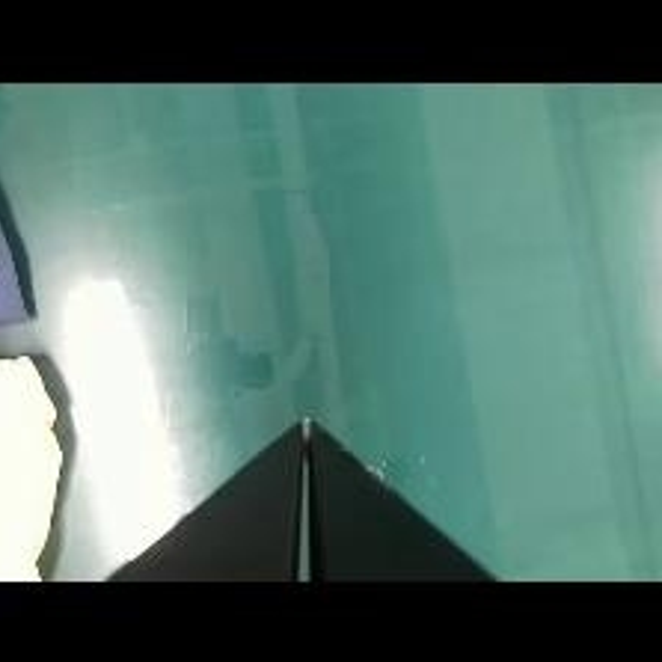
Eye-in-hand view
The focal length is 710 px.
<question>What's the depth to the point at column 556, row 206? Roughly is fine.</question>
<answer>0.47 m</answer>
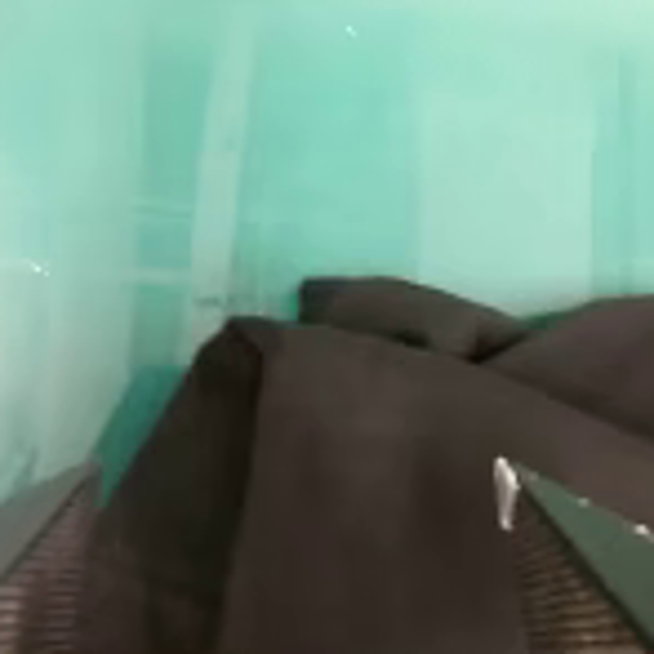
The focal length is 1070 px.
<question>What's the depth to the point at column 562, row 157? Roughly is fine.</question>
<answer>0.32 m</answer>
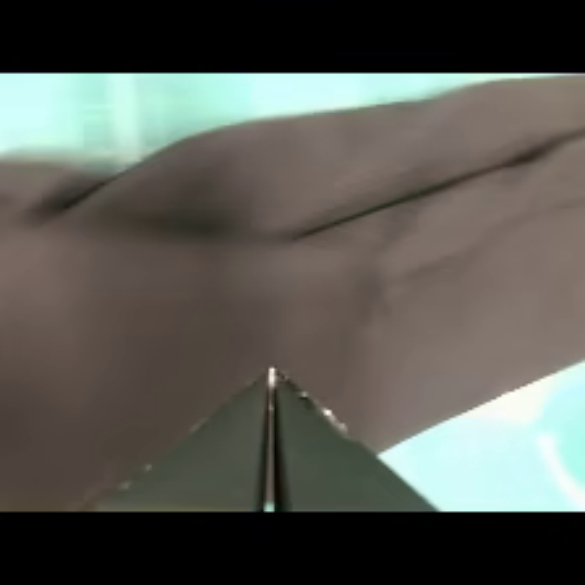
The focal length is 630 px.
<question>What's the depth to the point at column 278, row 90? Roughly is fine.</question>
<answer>0.32 m</answer>
